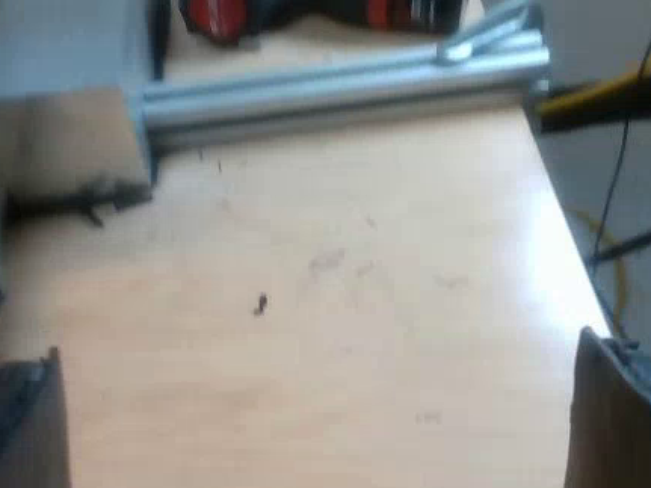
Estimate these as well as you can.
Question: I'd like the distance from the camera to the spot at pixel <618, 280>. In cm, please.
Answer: It's roughly 149 cm from the lens.

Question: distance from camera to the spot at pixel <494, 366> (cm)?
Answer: The spot at pixel <494, 366> sits about 44 cm away.

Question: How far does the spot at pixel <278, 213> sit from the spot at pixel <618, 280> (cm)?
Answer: Looks like 109 cm.

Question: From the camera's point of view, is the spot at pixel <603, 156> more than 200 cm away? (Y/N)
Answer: N.

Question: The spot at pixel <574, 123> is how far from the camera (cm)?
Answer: 175 cm from the camera.

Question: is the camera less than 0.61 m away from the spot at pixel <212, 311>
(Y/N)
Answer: Y.

